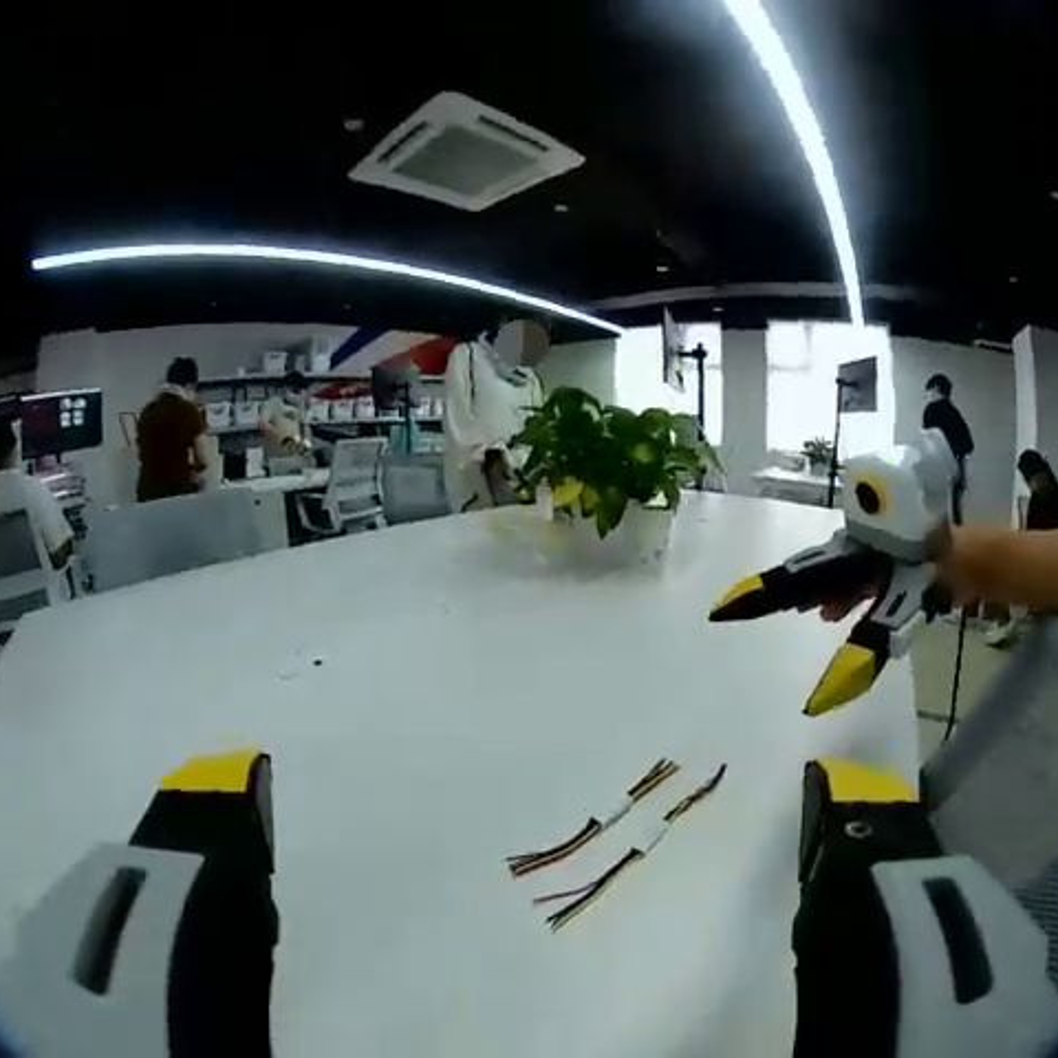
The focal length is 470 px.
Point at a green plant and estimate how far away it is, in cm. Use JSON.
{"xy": [602, 457], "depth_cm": 78.8}
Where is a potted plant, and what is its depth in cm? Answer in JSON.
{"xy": [818, 450], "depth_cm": 349.7}
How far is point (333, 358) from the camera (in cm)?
524.1
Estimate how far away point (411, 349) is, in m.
5.921
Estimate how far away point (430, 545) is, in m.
1.037
